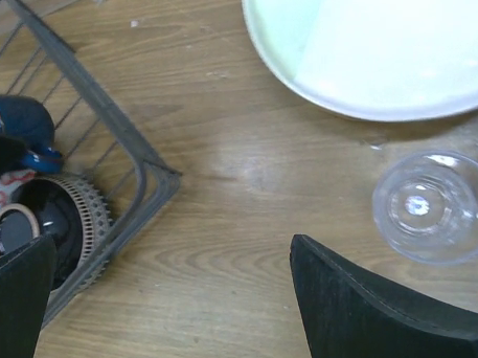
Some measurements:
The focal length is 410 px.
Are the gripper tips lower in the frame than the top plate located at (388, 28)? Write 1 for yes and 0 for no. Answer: 1
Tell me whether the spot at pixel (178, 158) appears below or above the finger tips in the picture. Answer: above
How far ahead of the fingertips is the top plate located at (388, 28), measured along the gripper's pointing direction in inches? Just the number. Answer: 6.3
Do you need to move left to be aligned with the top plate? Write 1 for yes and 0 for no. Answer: 0
